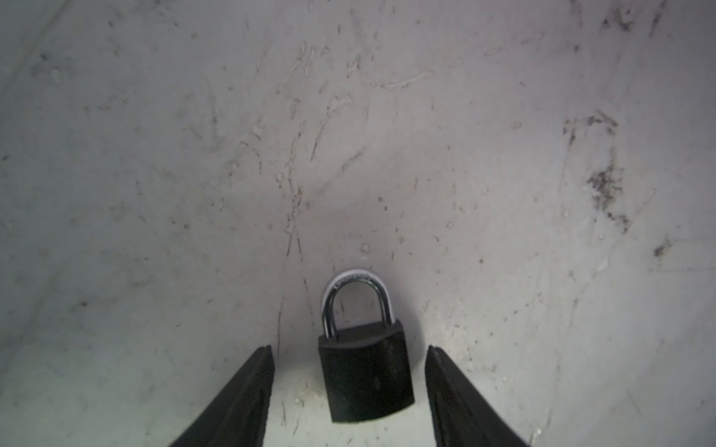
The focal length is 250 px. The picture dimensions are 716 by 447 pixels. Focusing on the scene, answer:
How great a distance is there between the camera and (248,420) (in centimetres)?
8.0

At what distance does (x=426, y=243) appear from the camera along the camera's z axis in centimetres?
10.0

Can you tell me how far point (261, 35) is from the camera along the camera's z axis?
0.091 metres

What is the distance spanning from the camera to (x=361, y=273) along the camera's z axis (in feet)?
0.325

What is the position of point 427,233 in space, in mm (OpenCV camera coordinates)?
(30, 5, 99)

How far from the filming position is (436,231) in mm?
100

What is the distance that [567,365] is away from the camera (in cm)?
10.6

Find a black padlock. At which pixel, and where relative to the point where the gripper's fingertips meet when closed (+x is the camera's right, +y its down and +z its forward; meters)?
(366, 377), offset (0.006, 0.002, -0.004)

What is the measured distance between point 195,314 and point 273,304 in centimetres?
3.0

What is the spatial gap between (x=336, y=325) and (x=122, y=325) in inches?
3.20

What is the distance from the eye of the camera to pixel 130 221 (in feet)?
0.307

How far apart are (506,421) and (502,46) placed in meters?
0.142

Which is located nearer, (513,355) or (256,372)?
(256,372)

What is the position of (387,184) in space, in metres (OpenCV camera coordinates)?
(0.014, -0.013, 0.097)

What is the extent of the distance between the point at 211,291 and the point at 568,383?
15.2 cm

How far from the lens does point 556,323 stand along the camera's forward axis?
10.5 centimetres
